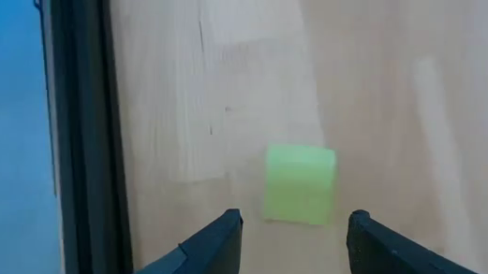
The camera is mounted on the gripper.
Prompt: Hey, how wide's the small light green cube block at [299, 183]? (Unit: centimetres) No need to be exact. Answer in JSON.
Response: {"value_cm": 3}

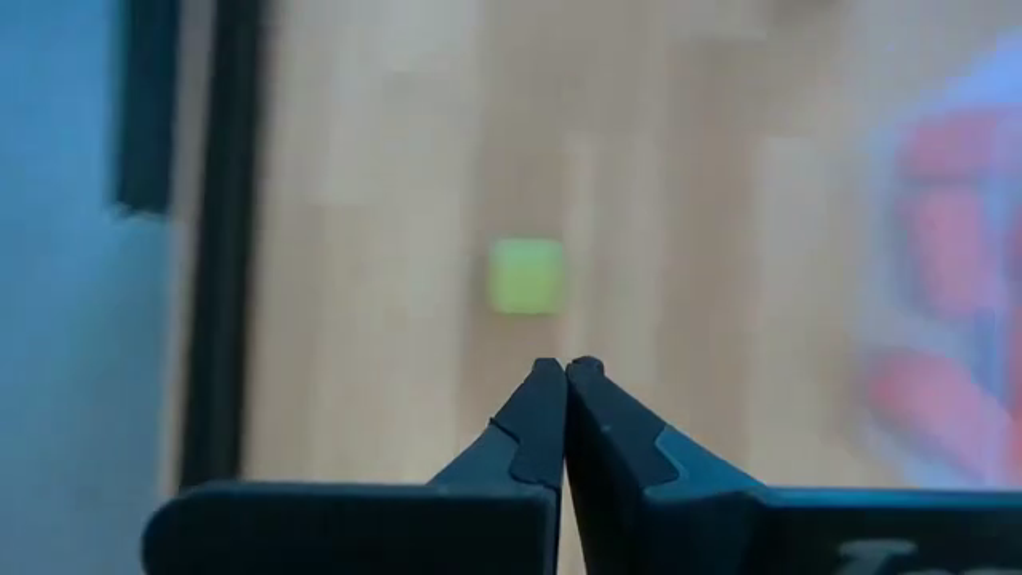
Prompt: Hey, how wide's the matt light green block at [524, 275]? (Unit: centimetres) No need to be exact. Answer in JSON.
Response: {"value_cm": 4}

